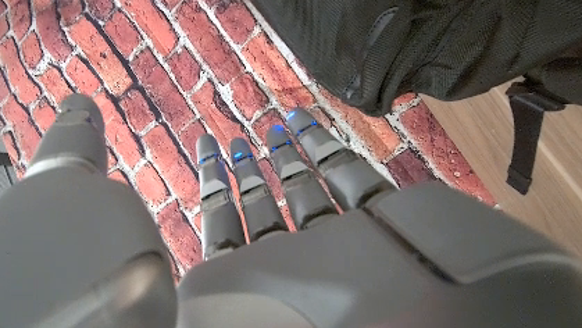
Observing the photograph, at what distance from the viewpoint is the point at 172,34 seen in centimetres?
61.7

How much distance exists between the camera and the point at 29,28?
63.9 centimetres

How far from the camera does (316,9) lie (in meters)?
0.269

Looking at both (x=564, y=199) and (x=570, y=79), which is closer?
(x=570, y=79)

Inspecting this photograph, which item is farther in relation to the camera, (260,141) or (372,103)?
(260,141)

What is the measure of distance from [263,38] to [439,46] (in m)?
0.442

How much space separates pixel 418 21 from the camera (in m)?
0.211

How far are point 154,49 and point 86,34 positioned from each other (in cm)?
16.8

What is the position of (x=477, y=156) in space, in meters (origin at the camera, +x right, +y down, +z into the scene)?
(0.272, -0.011, 0.537)

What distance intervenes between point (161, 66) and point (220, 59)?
13.2 centimetres

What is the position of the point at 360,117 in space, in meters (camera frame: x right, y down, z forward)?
(0.119, -0.077, 0.593)

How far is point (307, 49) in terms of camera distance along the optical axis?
0.288 m

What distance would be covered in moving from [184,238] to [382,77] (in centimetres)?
49.9

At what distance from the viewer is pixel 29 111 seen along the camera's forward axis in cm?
63.6

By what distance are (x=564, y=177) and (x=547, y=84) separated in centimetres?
17.5

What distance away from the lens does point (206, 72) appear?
61.8 centimetres

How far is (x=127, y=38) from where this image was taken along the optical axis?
2.026 feet

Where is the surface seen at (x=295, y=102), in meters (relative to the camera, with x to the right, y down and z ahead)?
(0.004, -0.109, 0.605)

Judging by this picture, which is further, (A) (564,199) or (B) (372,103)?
(A) (564,199)

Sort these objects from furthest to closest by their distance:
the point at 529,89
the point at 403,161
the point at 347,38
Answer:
1. the point at 403,161
2. the point at 529,89
3. the point at 347,38

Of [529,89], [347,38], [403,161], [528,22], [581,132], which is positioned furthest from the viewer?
[403,161]

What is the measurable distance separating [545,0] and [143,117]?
2.050ft

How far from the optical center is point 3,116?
0.640 m
